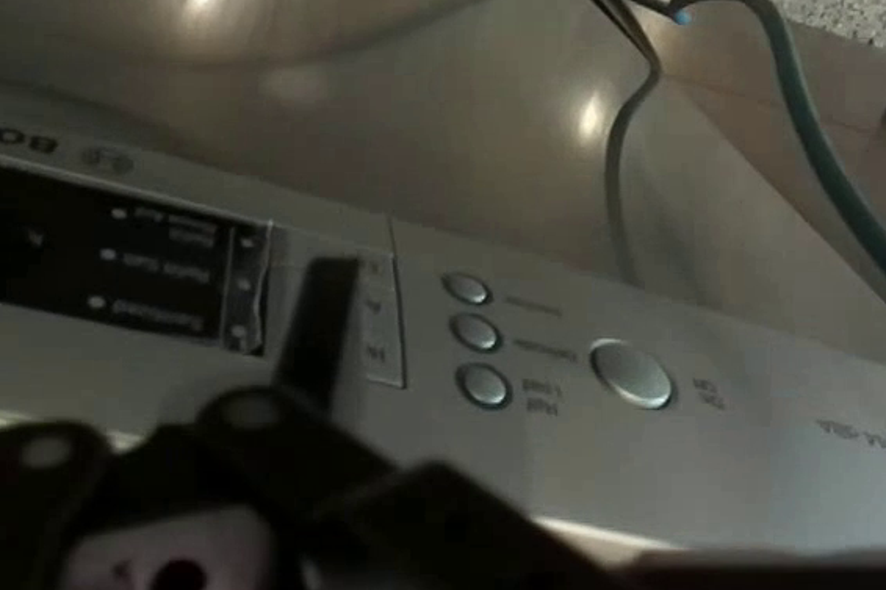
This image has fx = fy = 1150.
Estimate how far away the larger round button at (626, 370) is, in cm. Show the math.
Physical span ≈ 2.2 cm
Opposite edges: (592, 347), (671, 400)
Span in the image = √((671 - 592)² + (400 - 347)²) = 95 px
Depth = focal length · physical span / span in the image = 1150 · 2.2 / 95 = 26.6 cm
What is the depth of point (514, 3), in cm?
70.0
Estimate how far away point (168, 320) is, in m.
0.23
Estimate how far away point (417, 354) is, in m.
0.25
